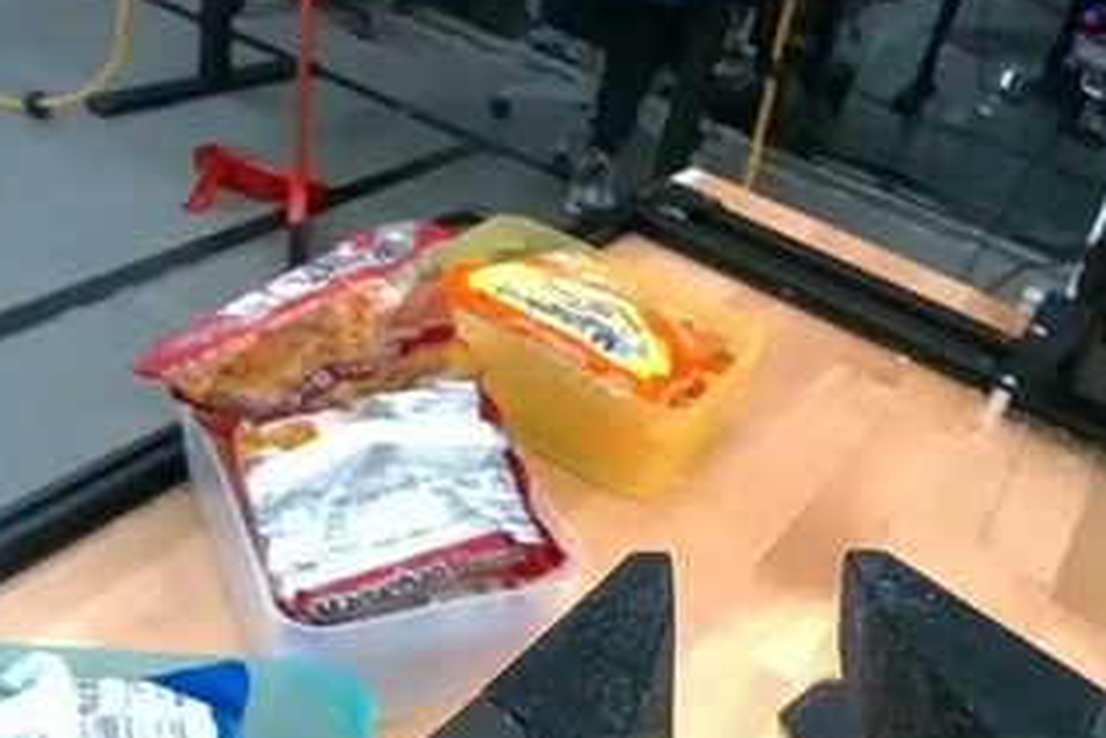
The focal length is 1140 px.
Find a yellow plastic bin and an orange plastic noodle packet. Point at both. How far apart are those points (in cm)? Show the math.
Yellow plastic bin: pixel (624, 438), depth: about 58.6 cm
Orange plastic noodle packet: pixel (554, 299), depth: about 61.1 cm
Gap across the image: about 8.4 cm
Depth gap = 61.1 - 58.6 = 2.5 cm
Total distance = sqrt(gap across the image^2 + depth gap^2) = sqrt(8.4^2 + 2.5^2) = 8.8 cm
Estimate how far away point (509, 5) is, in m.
3.558
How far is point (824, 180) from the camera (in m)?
3.546
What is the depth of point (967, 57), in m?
3.730
